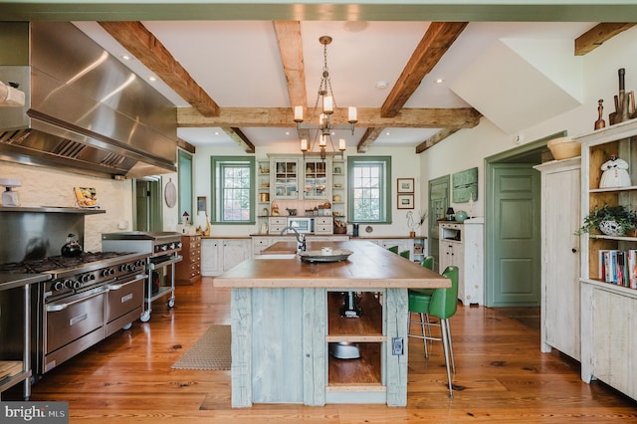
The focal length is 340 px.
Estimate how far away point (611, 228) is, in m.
2.490
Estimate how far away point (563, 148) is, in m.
2.977
